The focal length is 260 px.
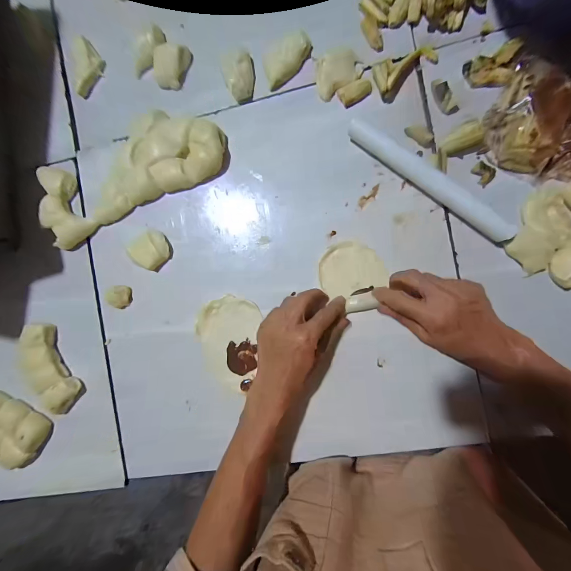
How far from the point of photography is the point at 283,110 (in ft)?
1.34

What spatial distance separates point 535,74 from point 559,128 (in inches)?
2.65

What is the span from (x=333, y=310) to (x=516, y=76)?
34.2 cm

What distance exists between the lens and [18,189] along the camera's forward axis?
453 mm

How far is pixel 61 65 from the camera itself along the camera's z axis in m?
0.40

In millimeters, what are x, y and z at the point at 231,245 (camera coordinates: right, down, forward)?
(-109, -80, 532)

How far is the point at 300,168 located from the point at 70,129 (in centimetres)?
35.8

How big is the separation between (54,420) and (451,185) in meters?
0.64

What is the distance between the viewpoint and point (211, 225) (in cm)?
50.3

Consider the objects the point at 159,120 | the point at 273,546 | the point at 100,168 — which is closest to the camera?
the point at 273,546

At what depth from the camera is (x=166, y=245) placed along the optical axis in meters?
0.37

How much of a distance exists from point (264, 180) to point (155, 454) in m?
0.55

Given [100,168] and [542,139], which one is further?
[100,168]

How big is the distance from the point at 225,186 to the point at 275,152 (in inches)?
4.12

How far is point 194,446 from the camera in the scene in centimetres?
55.9

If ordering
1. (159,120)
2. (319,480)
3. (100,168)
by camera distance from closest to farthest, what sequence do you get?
1. (319,480)
2. (159,120)
3. (100,168)

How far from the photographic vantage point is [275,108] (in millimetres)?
407

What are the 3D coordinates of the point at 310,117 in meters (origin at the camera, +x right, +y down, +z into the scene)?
(0.038, -0.260, 0.409)

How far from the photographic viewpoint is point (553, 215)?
310 mm

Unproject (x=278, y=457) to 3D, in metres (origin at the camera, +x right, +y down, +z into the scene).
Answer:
(-0.008, 0.212, 0.326)

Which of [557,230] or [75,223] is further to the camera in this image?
[75,223]

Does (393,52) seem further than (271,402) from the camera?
Yes

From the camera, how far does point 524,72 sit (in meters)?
0.30
